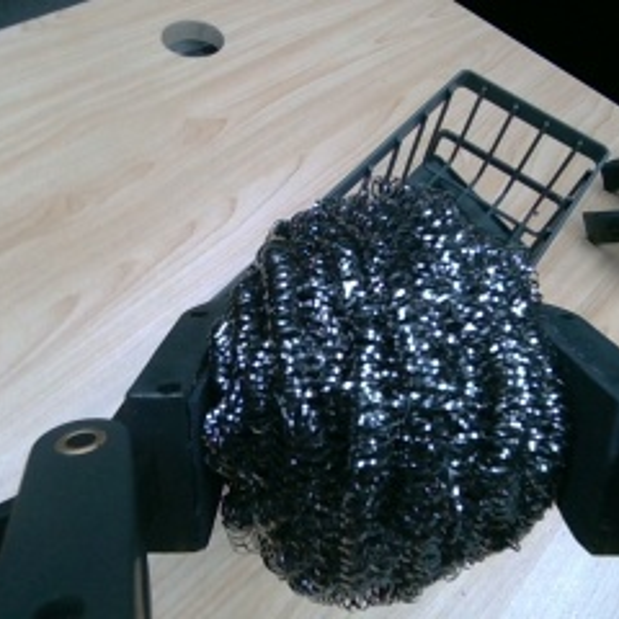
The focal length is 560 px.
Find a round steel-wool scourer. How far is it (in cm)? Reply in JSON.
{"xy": [385, 424], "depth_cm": 7.1}
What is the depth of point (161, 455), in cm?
7.5
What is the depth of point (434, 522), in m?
0.07
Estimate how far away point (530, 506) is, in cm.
8.0
